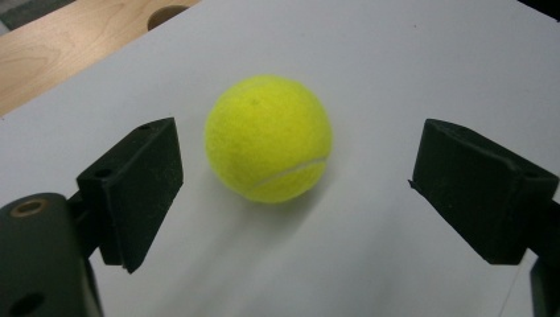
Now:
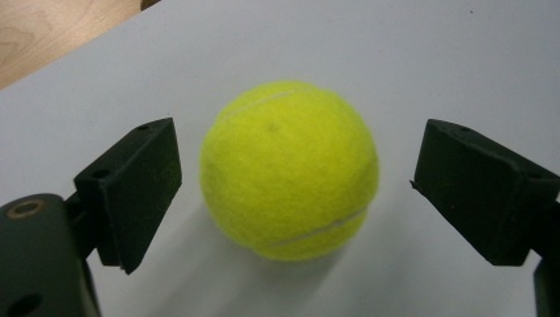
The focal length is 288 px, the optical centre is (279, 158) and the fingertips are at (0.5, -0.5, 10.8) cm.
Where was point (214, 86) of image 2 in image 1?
[211, 87]
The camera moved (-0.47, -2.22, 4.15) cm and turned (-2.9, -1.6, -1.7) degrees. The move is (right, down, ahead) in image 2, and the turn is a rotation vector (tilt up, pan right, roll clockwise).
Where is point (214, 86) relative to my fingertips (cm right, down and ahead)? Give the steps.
Same point in image 1: (211, 87)
Lens distortion: small
Corrected for the turn = (211, 87) rotated by (2.9, 1.6, 1.7) degrees = (221, 70)
Parallax in y = 70 − 86 = -16 px
Pixels from centre = 70 − 158 = -88 px
Depth = (focal length × move down − pixels from centre × move ahead) ÷ parallax = (288 × (-2.22) − (-88) × 4.15) ÷ (-16) = (-639.36 − (-365.2)) ÷ (-16) = -274.16 ÷ (-16) = 17.1 cm
Right of the camera = (x − centre x) × depth ÷ focal length = (214 − 279) × 17.1 ÷ 288 = -3.9 cm
Down from the camera = (y − centre y) × depth ÷ focal length = (86 − 158) × 17.1 ÷ 288 = -4.3 cm
From the fingertips = (right, down, depth) − fingertips = (-3.9, -4.3, 17.1) − (0.5, -0.5, 10.8) = (-4.4, -3.8, 6.3) cm
Would the fingertips close on that exact spot? no
